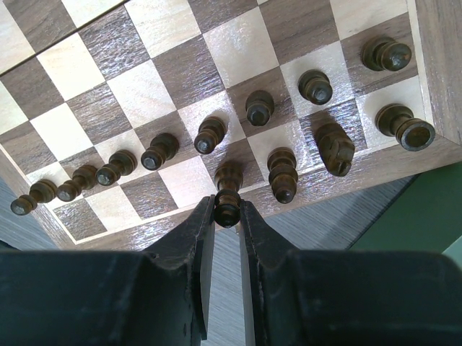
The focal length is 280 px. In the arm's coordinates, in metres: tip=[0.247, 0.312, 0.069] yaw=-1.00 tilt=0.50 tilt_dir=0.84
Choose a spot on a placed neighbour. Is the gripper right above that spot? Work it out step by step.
Placed neighbour: at (281, 174)
Spot straight below the gripper: (226, 206)
Error right in the picture: about 0.027 m
Error up in the picture: about 0.022 m
Picture right, in the arm's axes = (cos(yaw), sin(yaw)) = (cos(-1.00), sin(-1.00)) = (0.540, -0.841)
Picture up, in the arm's axes = (-sin(yaw), cos(yaw)) = (0.841, 0.540)
Move = error right * picture right + error up * picture up = 0.027 * (0.540, -0.841) + 0.022 * (0.841, 0.540) = (0.033, -0.011) m
Goal = tip + move = (0.247, 0.312) + (0.033, -0.011) = (0.280, 0.301) m
Length of the move = sqrt(0.033^2 + (-0.011)^2) = 0.035 m
Lined up (within 0.02 m)? 0.035 >= 0.02, so no
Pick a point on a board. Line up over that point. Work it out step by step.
Board: at (86, 80)
Spot straight below the gripper: (226, 206)
Error right in the picture: about -0.084 m
Error up in the picture: about 0.061 m
Picture right, in the arm's axes = (cos(yaw), sin(yaw)) = (cos(-1.00), sin(-1.00)) = (0.540, -0.841)
Picture up, in the arm's axes = (-sin(yaw), cos(yaw)) = (0.841, 0.540)
Move = error right * picture right + error up * picture up = -0.084 * (0.540, -0.841) + 0.061 * (0.841, 0.540) = (0.006, 0.104) m
Goal = tip + move = (0.247, 0.312) + (0.006, 0.104) = (0.253, 0.416) m
Length of the move = sqrt(0.006^2 + 0.104^2) = 0.104 m
Already lined up (within 0.02 m)? 0.104 >= 0.02, so no
